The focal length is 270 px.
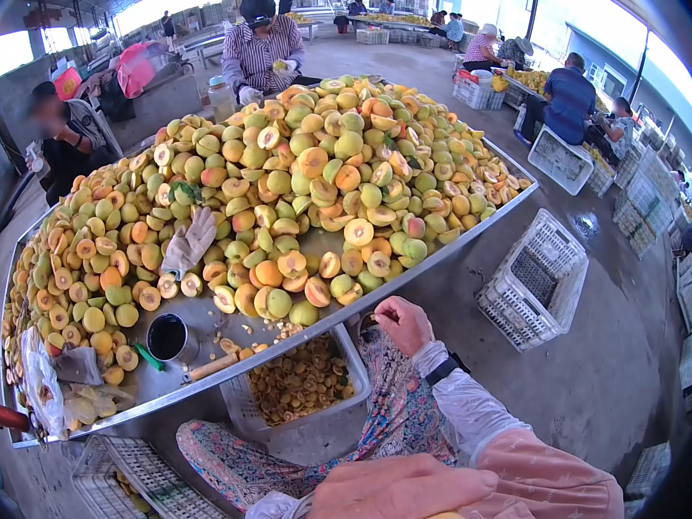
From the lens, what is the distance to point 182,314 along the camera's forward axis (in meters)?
0.520

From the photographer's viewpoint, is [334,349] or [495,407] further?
[334,349]

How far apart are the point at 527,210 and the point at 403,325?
4.447 ft

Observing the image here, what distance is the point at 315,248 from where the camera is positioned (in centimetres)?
72.0

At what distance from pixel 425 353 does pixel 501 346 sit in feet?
2.365

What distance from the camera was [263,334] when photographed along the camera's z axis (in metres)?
0.526

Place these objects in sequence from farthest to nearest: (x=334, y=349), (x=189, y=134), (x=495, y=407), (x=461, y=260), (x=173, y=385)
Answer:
(x=461, y=260) → (x=334, y=349) → (x=189, y=134) → (x=173, y=385) → (x=495, y=407)

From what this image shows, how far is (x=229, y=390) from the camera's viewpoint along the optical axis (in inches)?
22.24

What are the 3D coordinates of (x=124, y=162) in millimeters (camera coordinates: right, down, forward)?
(-744, -330, 623)

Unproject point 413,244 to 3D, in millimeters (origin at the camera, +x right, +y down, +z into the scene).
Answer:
(147, -33, 569)

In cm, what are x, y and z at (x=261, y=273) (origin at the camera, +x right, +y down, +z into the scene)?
(-17.8, 3.0, 54.5)

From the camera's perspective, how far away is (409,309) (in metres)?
0.426

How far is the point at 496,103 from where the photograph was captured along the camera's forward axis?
1.958 metres

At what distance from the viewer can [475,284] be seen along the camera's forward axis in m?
1.023

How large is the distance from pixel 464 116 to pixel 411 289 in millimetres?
1902

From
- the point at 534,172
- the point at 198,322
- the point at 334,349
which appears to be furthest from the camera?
the point at 534,172

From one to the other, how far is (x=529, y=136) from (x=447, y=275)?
1695 mm

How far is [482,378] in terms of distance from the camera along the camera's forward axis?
84.4cm

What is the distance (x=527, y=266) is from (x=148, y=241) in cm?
149.7

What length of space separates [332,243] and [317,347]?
34.5 centimetres

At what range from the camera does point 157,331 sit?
0.437 metres

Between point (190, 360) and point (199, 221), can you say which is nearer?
point (190, 360)
